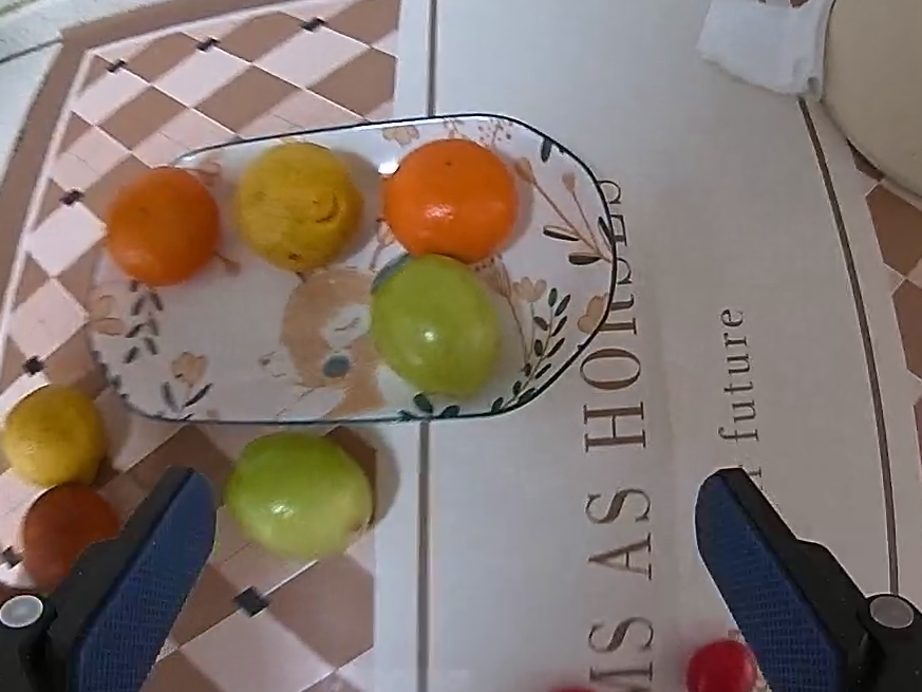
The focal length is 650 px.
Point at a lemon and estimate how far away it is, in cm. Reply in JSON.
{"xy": [296, 204], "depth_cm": 28.8}
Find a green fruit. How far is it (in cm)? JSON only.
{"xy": [296, 494], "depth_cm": 24.9}
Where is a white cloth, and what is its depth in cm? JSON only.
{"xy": [771, 47], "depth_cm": 35.1}
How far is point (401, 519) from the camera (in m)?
0.289
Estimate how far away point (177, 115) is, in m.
0.407
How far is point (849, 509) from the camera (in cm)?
25.8
